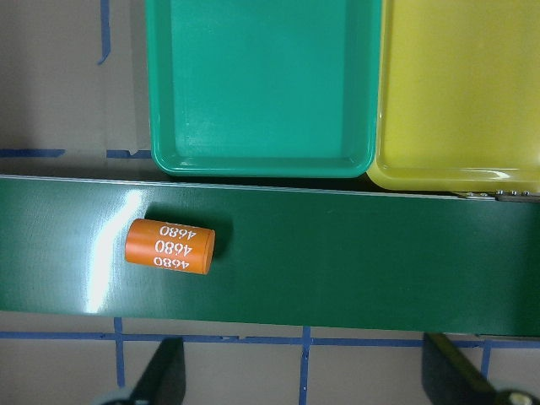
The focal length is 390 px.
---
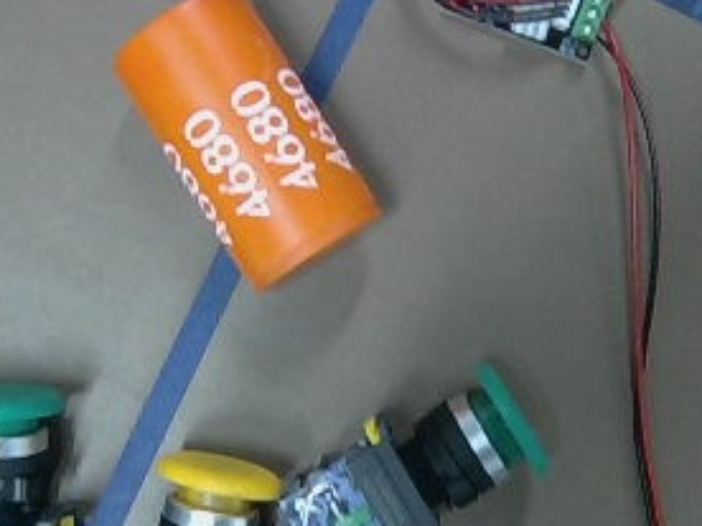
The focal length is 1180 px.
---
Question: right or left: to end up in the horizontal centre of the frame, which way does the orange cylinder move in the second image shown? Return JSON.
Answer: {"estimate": "right"}

